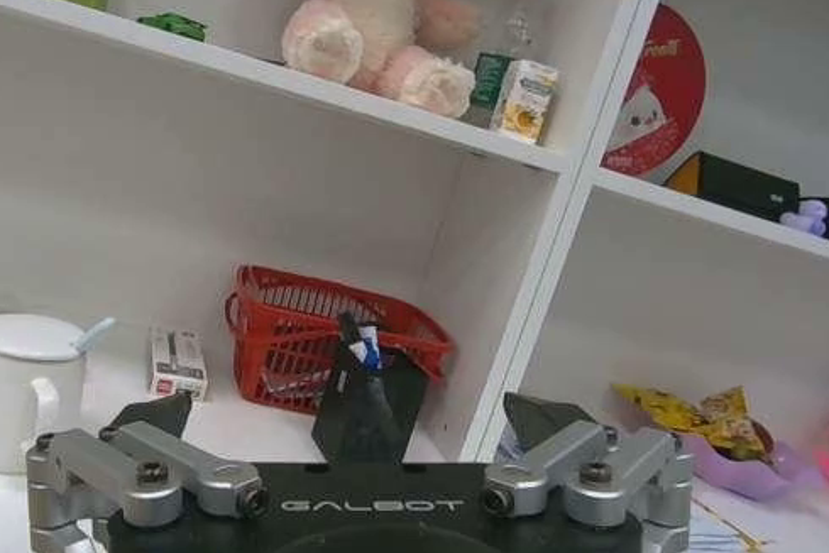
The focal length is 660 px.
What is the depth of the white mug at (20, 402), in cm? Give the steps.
Actual size ≈ 11.9 cm
Opposite edges: (1, 474), (44, 317)
Size in the image = √((44 − 1)² + (474 − 317)²) = 163 px
Distance from the camera = focal length × actual size / size in the image = 660 × 11.9 / 163 = 48.2 cm
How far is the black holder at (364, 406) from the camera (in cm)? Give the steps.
Actual size ≈ 9.3 cm
Opposite edges: (324, 395), (415, 421)
Size in the image = √((415 − 324)² + (421 − 395)²) = 95 px
Distance from the camera = focal length × actual size / size in the image = 660 × 9.3 / 95 = 64.6 cm
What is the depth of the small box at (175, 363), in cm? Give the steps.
Actual size ≈ 5.9 cm
Opposite edges: (152, 363), (206, 365)
Size in the image = √((206 − 152)² + (365 − 363)²) = 54 px
Distance from the camera = focal length × actual size / size in the image = 660 × 5.9 / 54 = 72.1 cm
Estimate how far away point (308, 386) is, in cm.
72.5
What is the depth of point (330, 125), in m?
0.819
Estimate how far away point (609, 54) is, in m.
0.622
